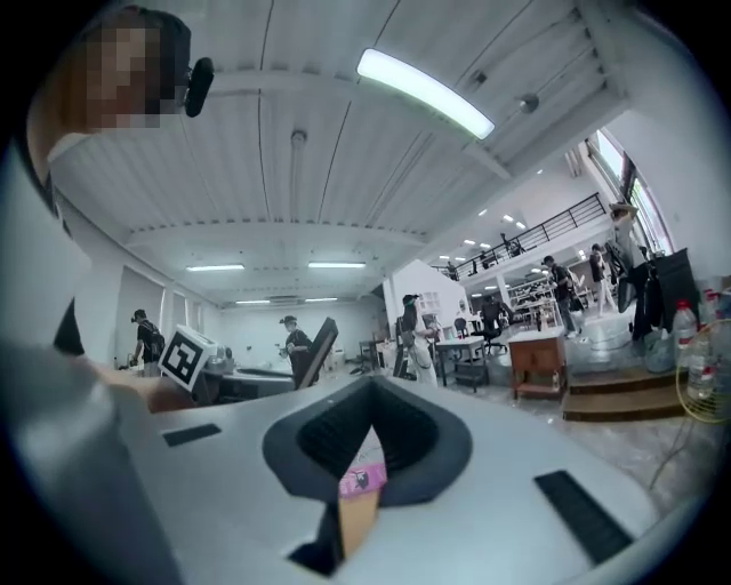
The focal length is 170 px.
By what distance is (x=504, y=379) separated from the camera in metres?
2.03

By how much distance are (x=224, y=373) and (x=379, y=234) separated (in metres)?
3.08

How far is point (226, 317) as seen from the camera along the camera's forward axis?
13.114 feet

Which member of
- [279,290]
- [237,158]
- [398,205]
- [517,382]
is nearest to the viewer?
[237,158]

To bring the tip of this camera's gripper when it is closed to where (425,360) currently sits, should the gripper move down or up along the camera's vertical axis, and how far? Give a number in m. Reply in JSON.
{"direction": "down", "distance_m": 0.893}

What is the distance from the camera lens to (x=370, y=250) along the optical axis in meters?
3.82

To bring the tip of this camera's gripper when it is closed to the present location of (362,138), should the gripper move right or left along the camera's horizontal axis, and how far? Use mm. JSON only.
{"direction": "left", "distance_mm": 75}

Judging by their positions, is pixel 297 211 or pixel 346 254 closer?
pixel 297 211

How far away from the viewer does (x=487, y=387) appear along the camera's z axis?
2.16 m

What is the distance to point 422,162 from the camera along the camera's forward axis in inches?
67.98

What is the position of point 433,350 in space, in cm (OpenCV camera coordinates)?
(139.4, 136.6, 358.7)

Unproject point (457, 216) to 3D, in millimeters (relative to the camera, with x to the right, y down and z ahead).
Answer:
(1489, -1249, 2651)

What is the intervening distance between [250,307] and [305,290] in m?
1.67

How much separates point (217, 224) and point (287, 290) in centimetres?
288.5

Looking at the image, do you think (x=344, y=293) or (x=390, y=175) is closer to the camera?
(x=390, y=175)

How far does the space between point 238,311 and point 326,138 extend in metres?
4.84

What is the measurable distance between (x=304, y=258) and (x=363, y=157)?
8.577 ft

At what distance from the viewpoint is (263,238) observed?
2408 millimetres

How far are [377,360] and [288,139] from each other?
487.2 centimetres

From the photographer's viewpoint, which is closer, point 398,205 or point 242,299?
point 398,205

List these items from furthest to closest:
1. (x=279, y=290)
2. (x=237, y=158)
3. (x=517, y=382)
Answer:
(x=279, y=290), (x=517, y=382), (x=237, y=158)

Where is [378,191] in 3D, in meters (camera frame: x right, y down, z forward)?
(0.104, -1.317, 2.133)

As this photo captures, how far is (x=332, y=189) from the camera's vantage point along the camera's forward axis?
1977 mm

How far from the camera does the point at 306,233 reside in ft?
8.32

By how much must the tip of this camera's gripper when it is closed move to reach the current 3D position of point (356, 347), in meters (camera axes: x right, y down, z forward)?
(-0.391, 1.626, 4.623)

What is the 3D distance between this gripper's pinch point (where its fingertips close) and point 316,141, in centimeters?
197.0

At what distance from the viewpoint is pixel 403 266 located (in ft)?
14.09
